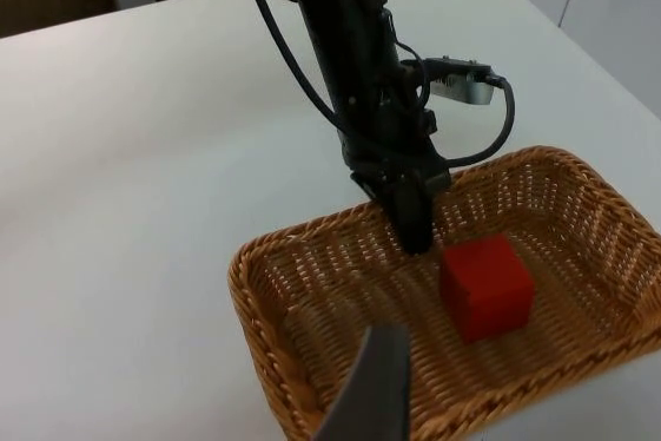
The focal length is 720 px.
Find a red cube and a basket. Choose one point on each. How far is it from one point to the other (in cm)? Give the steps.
Red cube: at (486, 285), depth ≈ 50.3 cm
Basket: at (442, 375), depth ≈ 51.3 cm
Offset across the image ≈ 7.2 cm
Depth offset = 51.3 - 50.3 = 1.0 cm
Total distance = sqrt(offset across the image^2 + depth offset^2) = sqrt(7.2^2 + 1.0^2) = 7.3 cm
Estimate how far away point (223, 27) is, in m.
0.769
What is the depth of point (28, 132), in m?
0.644
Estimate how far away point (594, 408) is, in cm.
52.6
